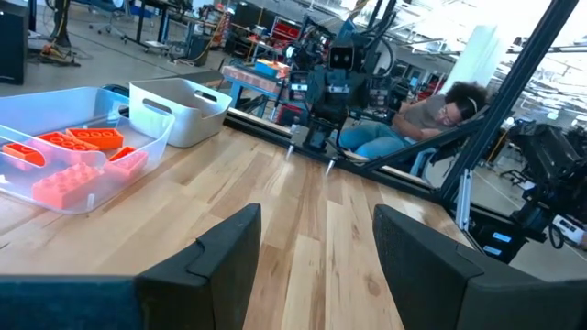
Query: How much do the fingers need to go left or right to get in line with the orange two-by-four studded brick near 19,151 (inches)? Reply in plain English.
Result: Lining my fingers up with the orange two-by-four studded brick near 19,151 takes a sideways move of 11.0 inches to the left.
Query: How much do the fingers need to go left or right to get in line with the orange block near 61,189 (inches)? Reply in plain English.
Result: Lining my fingers up with the orange block near 61,189 takes a sideways move of 9.8 inches to the left.
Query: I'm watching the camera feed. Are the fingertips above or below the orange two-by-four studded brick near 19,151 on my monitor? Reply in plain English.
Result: In the picture, the fingertips are below the orange two-by-four studded brick near 19,151.
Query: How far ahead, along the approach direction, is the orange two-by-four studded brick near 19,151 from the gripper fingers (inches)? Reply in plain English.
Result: The fingertips would draw even with the orange two-by-four studded brick near 19,151 after a forward move of 6.9 inches.
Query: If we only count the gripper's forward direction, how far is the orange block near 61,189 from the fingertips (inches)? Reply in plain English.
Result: The axial distance from the jaws to the orange block near 61,189 is 7.0 inches.
